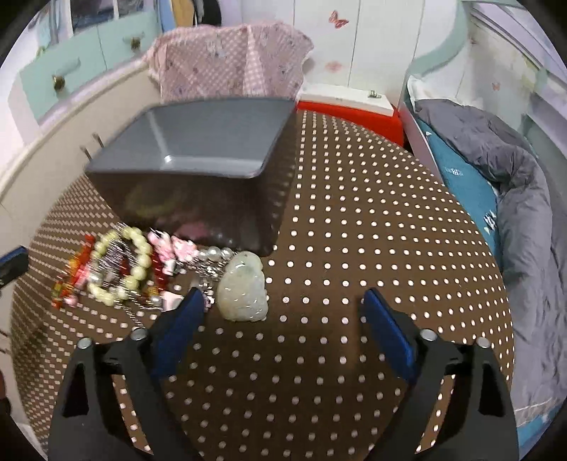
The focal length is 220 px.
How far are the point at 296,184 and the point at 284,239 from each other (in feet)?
0.181

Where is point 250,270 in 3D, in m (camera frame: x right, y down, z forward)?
(-0.018, 0.022, 0.124)

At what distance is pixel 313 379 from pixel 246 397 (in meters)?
0.038

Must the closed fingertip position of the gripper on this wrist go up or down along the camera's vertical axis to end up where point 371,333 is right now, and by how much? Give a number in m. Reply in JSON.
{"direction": "down", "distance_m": 0.024}

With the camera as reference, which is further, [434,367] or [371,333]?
[371,333]

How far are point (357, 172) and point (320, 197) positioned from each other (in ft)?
0.169

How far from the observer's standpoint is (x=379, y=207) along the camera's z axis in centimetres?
16.7

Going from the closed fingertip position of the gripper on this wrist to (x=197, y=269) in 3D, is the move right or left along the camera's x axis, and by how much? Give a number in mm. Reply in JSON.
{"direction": "left", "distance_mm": 57}

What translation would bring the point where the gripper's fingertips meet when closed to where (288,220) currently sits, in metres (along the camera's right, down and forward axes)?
(0.004, -0.044, 0.031)

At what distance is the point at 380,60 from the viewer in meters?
0.980

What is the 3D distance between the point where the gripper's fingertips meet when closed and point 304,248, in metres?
0.033

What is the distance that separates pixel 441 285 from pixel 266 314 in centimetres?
12.7

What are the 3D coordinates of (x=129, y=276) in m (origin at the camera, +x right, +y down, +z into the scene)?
(-0.109, 0.032, 0.126)

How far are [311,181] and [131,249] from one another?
0.519 ft

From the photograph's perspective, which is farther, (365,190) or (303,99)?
(303,99)

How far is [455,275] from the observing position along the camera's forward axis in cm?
13.0

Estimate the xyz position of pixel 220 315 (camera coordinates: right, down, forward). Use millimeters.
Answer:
(-37, 50, 121)

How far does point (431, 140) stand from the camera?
2.566 feet

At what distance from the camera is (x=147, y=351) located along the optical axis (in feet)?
0.201

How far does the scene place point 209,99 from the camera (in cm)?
14.7

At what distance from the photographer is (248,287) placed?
0.117 m

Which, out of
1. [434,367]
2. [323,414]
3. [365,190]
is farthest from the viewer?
[365,190]

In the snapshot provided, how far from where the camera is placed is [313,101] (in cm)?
109.4

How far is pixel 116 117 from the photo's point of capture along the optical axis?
1.852 ft

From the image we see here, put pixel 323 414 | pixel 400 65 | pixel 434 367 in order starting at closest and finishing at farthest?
pixel 434 367 < pixel 323 414 < pixel 400 65

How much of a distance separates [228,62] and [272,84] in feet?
0.736

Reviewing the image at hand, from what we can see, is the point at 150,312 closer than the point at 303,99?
Yes
